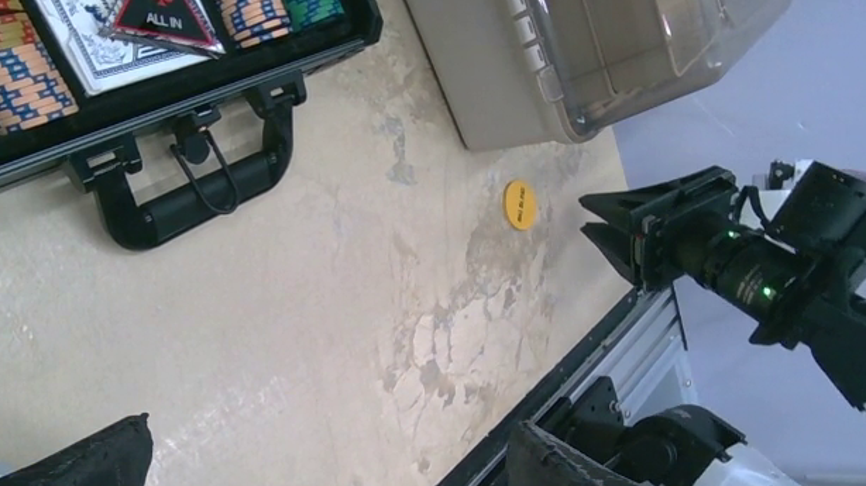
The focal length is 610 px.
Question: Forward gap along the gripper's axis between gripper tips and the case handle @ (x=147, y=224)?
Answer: about 0.189 metres

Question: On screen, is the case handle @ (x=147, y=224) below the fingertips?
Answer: no

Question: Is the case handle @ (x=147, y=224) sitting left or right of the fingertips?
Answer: left

